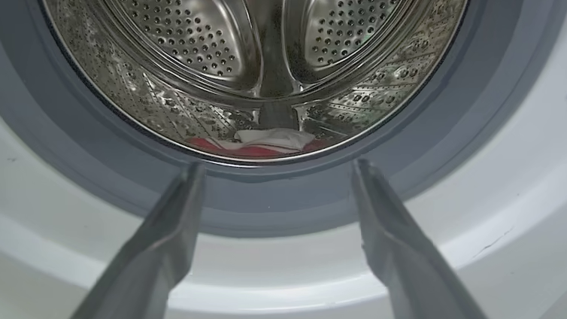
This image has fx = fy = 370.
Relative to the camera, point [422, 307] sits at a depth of 2.6 in.
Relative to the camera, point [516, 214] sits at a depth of 11.1 in.
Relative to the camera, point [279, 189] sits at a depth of 12.4 in.
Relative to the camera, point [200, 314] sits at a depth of 13.3 in.
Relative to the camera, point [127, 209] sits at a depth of 11.1 in.
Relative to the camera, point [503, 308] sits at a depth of 14.0 in.
